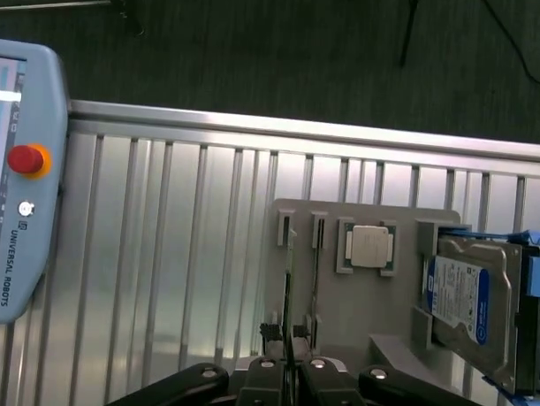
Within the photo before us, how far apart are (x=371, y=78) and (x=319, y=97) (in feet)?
0.654

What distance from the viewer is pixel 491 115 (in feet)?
4.013

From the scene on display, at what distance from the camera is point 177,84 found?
121.6 cm

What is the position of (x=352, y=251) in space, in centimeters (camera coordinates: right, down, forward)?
(8.6, 5.1, 36.7)

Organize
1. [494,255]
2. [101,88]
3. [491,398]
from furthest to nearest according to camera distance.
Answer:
[101,88]
[491,398]
[494,255]

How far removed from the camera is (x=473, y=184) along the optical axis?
0.390m

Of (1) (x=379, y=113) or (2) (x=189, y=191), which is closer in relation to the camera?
(2) (x=189, y=191)

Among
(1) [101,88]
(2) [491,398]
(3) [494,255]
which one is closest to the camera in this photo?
(3) [494,255]

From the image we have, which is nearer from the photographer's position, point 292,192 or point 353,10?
point 292,192

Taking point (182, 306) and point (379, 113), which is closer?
point (182, 306)

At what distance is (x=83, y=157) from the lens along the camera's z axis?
0.391 metres

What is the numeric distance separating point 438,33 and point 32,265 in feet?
4.611

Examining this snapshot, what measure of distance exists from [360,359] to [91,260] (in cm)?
31.8

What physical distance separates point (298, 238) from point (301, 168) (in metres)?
0.078

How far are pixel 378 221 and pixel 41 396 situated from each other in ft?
1.392

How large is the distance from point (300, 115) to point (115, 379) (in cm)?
100.9

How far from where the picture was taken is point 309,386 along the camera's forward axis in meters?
0.094

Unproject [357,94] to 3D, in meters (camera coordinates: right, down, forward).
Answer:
(0.307, -0.382, 1.224)

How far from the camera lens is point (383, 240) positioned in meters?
0.367

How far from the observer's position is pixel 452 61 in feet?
4.063

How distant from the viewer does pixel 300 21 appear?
124.0 cm

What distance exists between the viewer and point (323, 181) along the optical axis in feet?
1.280

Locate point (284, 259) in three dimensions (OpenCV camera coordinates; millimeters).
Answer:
(15, 62, 379)
